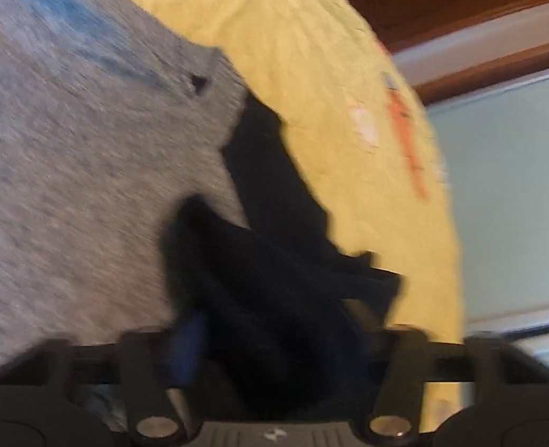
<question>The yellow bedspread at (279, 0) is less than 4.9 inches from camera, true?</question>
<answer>no</answer>
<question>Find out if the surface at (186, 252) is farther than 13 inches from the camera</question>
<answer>no</answer>
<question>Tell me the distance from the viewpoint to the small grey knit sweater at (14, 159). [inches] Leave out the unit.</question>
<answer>4.4</answer>
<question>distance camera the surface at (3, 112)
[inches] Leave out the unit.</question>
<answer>4.3</answer>
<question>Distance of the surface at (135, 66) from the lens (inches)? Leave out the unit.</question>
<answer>6.4</answer>
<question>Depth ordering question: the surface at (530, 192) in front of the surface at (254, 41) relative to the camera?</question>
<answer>no</answer>
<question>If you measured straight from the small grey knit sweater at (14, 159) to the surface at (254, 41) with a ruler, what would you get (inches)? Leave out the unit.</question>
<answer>7.6</answer>
